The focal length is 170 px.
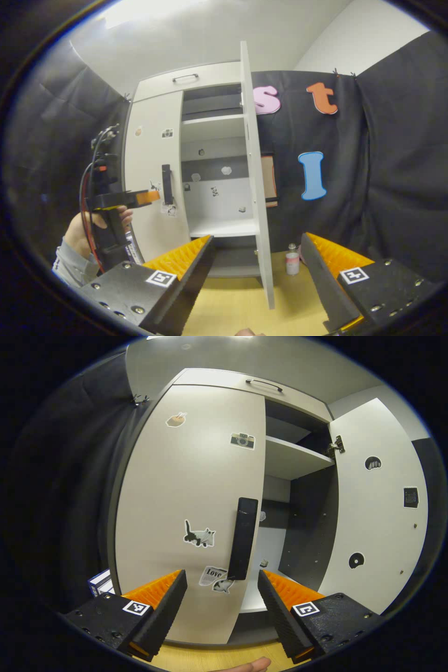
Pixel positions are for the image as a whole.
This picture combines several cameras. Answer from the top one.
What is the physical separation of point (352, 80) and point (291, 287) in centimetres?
155.0

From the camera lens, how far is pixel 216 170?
33.28 inches

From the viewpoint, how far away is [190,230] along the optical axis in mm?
586

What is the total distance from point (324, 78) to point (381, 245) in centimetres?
141.7

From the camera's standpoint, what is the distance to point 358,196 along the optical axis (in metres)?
0.755

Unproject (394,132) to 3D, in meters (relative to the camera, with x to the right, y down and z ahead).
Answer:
(0.927, -0.240, 0.512)

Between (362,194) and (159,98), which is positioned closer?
(159,98)

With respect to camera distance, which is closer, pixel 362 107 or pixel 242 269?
pixel 242 269

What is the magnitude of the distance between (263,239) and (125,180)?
50.9 cm

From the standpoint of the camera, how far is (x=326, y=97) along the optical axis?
2.720 ft

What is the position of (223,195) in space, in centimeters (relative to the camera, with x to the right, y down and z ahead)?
(-0.7, 16.0, 83.2)

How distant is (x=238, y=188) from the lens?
0.822 meters

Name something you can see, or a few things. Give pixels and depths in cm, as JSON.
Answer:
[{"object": "small bottle", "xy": [292, 260], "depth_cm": 60.1}]

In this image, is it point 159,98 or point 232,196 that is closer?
point 159,98

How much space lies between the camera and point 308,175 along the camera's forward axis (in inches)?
32.75

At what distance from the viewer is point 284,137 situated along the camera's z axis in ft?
2.853

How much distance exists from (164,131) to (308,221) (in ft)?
3.004

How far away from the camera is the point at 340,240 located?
2.567ft
